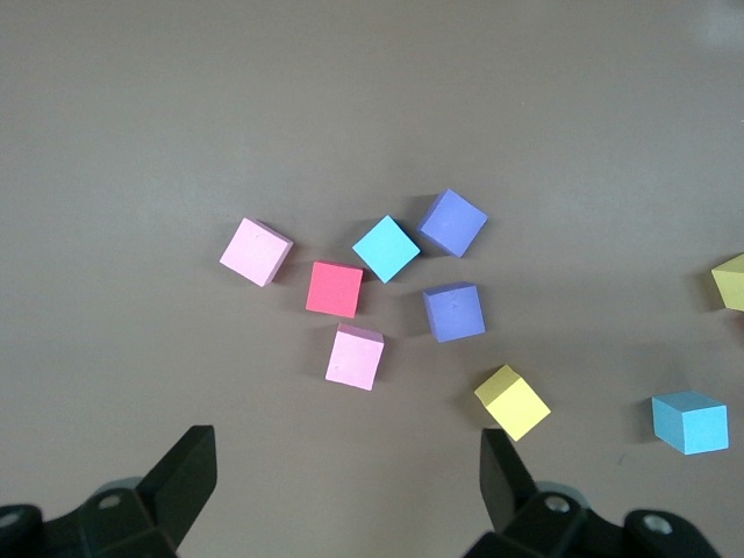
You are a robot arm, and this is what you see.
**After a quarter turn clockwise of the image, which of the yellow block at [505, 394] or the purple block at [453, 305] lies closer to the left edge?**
the yellow block

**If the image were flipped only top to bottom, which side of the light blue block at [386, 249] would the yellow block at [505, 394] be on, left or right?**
right

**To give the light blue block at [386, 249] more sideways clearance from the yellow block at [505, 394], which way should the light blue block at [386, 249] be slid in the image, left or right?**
left

